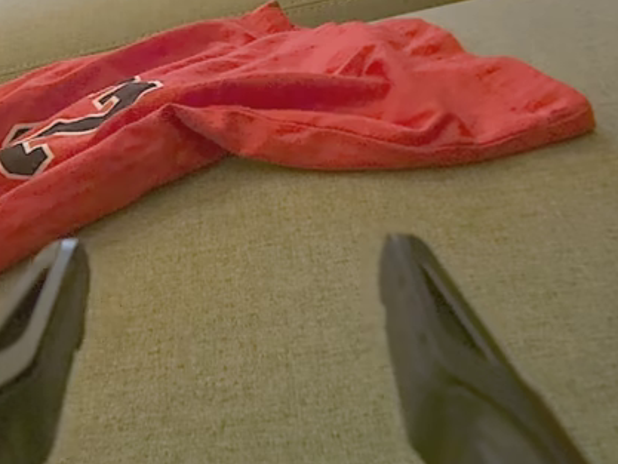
* **farther from camera (the point at (611,430) vs the point at (86,159)):** point at (86,159)
* **range to the point at (104,229) (cm):** 28.2
* **larger camera distance the point at (584,381) or the point at (11,191):** point at (11,191)
* **the point at (101,113) z-depth (cm):** 31.8
* **depth reading for the point at (338,303) (cm):** 23.1
